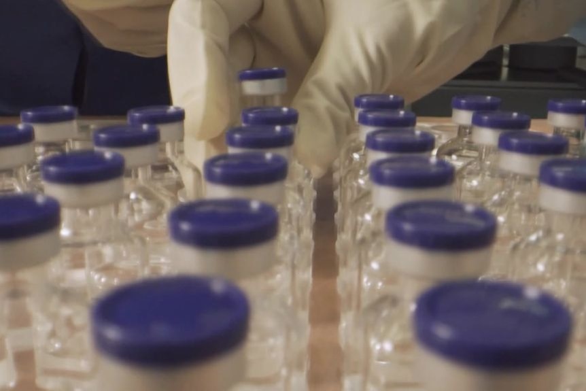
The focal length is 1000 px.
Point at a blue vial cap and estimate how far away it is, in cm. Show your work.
Location: (170, 321)
Edge pixels: (92, 328), (249, 314)
Apparent size = sqrt((249 - 92)^2 + (328 - 314)^2) = 158 px
Physical size: about 2.1 cm
Distance = focal length * physical size / apparent size = 1000 * 2.1 / 158 = 13.3 cm
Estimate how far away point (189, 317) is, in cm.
13.3
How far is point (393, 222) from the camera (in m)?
0.154
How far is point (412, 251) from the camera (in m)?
0.152
